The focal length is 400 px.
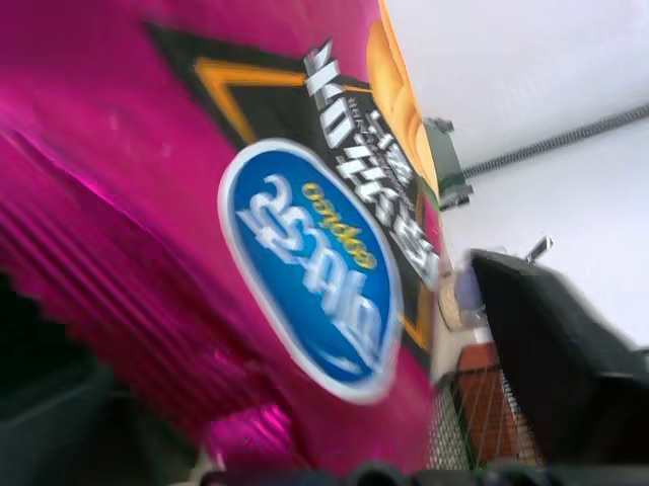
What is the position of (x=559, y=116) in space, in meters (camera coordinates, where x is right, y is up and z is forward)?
(0.475, 0.257, 0.794)

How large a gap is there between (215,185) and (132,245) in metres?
0.019

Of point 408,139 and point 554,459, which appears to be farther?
point 408,139

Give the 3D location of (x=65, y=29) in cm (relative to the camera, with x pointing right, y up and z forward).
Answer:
(-4.3, 3.5, 6.5)

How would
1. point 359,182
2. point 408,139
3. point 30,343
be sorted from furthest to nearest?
point 408,139 > point 359,182 > point 30,343

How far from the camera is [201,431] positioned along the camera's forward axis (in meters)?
0.072

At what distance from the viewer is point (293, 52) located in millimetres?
109

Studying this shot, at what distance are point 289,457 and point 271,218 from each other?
4.7 centimetres

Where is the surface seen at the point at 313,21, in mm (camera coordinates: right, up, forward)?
(-3, 67, 118)

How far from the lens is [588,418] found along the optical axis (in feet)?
0.218

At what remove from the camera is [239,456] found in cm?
7.2

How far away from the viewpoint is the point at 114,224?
0.065 m

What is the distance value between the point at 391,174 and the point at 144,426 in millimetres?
111

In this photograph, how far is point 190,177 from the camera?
0.241 ft

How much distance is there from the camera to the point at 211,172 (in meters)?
0.077

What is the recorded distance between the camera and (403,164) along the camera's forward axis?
0.509 ft

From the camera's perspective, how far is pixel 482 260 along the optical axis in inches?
3.81

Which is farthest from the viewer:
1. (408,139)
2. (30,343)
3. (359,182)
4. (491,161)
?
(491,161)

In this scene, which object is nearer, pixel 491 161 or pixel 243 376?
pixel 243 376

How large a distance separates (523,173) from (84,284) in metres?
0.927

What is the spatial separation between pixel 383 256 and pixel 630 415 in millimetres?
69

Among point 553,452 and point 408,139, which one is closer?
point 553,452

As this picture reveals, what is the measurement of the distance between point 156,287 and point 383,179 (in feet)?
0.297
